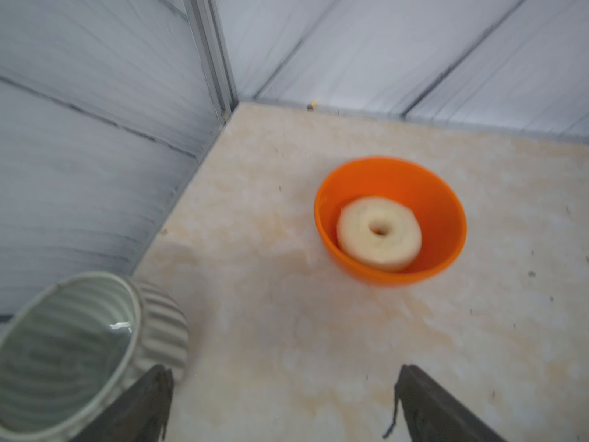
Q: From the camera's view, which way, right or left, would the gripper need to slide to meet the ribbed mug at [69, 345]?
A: left
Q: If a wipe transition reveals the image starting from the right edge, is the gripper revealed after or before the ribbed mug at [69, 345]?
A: before
